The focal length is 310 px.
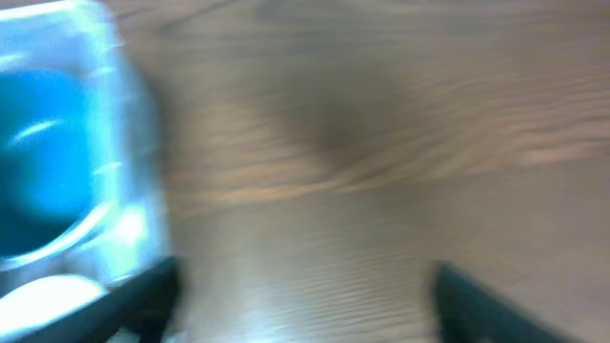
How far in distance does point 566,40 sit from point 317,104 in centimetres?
36.2

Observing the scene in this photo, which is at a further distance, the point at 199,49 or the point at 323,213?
the point at 199,49

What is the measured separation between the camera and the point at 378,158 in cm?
37.1

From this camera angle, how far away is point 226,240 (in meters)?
0.341

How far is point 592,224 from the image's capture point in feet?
1.176

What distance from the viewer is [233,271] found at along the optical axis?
1.091 feet

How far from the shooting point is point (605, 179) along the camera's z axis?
37.3cm

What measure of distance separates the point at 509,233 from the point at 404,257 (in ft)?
0.418

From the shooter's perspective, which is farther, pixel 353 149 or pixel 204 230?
pixel 353 149

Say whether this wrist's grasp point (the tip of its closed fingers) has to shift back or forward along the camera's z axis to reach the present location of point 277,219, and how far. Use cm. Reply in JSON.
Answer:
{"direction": "forward", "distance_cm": 25.3}

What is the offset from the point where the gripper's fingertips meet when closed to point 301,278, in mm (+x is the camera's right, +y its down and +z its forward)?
(0, 82, 238)

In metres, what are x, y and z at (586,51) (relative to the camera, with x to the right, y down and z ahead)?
(0.389, -0.162, 0.420)

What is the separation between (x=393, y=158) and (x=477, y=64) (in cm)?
18.2

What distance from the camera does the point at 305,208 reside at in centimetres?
35.2

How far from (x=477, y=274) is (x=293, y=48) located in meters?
0.351

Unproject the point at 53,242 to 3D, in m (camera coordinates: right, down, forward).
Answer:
(-0.267, 0.078, 0.330)

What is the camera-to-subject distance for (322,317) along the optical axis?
12.73 inches

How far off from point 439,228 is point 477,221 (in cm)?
4.5

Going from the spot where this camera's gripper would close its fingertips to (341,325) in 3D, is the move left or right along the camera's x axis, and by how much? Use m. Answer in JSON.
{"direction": "right", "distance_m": 0.041}

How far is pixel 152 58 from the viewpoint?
1.298ft

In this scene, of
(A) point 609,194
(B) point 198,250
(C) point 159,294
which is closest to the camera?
(C) point 159,294

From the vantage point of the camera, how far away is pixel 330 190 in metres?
0.359

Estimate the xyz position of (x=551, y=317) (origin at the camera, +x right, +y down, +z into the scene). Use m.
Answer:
(0.269, 0.159, 0.330)

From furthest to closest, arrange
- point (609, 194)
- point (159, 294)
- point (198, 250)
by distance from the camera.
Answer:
point (609, 194)
point (198, 250)
point (159, 294)

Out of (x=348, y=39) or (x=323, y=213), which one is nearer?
(x=323, y=213)

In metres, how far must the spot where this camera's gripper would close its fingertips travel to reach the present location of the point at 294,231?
0.253

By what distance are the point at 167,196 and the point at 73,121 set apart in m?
0.149
